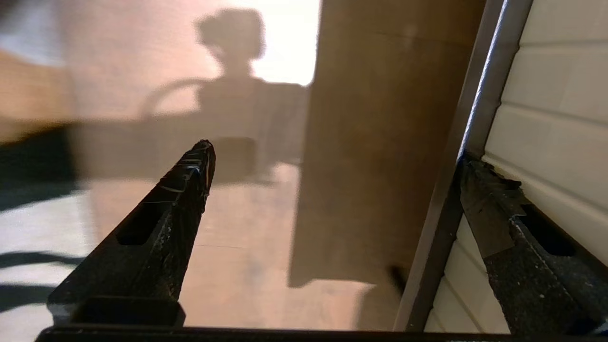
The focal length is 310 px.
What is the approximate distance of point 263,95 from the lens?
0.374 metres

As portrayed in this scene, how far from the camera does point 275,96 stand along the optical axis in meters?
0.375

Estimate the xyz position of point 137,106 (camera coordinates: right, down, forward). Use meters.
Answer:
(-0.208, -0.081, 0.374)

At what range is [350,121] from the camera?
1.267 ft

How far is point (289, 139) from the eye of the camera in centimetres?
39.3

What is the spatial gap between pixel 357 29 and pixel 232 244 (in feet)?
1.084

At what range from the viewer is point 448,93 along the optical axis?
0.374 metres

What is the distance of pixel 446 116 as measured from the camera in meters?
0.383

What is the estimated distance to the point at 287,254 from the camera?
44.9cm

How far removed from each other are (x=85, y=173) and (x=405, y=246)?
1.483ft

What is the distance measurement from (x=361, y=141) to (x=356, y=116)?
0.033m

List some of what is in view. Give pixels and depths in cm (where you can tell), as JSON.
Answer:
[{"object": "cabinet drawer", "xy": [560, 119]}, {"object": "wooden floor", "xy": [256, 237], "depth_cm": 43.9}]

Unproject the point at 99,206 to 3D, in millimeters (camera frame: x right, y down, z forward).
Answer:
(-284, 47, 414)

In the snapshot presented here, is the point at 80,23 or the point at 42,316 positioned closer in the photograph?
the point at 80,23

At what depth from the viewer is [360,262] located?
0.455 m

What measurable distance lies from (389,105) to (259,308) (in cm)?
36.3
